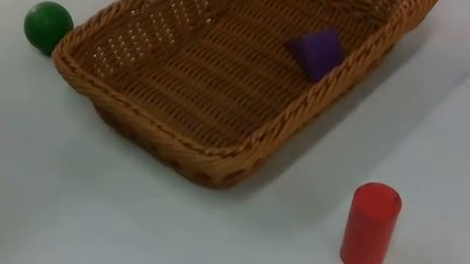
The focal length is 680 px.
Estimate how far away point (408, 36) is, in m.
0.630
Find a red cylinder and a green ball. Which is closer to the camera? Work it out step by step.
Red cylinder: at (375, 208), depth: about 41.2 cm
Green ball: at (48, 21), depth: about 60.5 cm
Depths: 41.2 < 60.5
Closer: red cylinder
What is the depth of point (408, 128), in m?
0.550
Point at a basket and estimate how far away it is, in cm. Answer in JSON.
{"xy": [184, 64], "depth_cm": 59.6}
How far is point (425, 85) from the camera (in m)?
0.584
